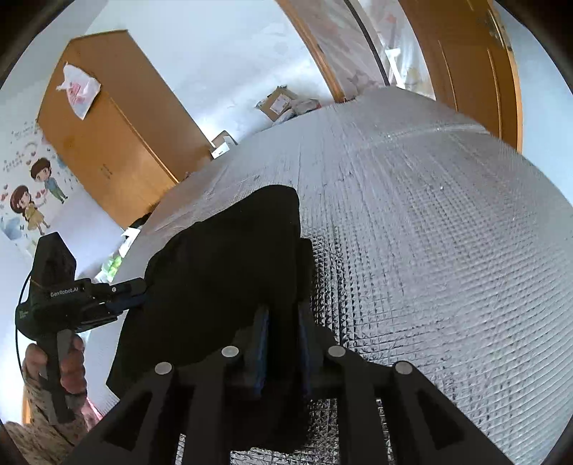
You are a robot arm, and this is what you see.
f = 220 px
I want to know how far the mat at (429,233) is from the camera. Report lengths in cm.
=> Approximately 13.7 cm.
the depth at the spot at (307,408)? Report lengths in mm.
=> 99 mm or so.
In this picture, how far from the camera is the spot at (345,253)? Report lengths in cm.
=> Roughly 16.5 cm.
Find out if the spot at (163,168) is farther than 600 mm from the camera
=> yes
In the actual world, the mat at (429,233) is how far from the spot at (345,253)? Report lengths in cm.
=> approx 6.8 cm
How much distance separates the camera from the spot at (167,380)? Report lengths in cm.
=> 5.6 cm, roughly.
